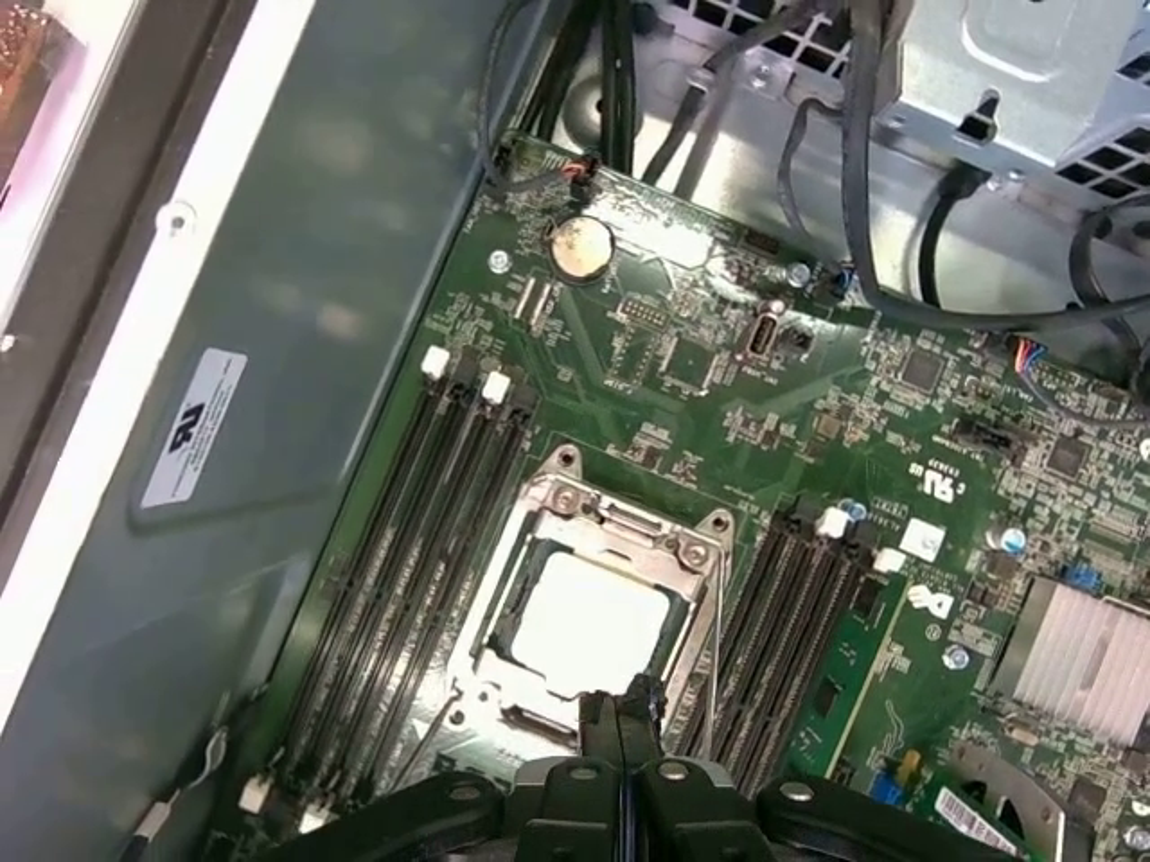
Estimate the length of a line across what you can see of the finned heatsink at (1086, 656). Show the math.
Actual size ≈ 4.2 cm
Edges: (1059, 719), (1111, 603)
Size in the image = √((1111 - 1059)² + (719 - 603)²) = 127 px
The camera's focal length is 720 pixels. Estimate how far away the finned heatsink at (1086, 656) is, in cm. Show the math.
Distance from the camera = focal length × actual size / size in the image = 720 × 4.2 / 127 = 23.8 cm
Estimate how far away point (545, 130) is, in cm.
25.5
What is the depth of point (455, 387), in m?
0.229
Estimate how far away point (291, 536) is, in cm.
20.9
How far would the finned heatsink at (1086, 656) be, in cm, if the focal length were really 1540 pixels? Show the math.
Distance from the camera = focal length × actual size / size in the image = 1540 × 4.2 / 127 = 50.9 cm
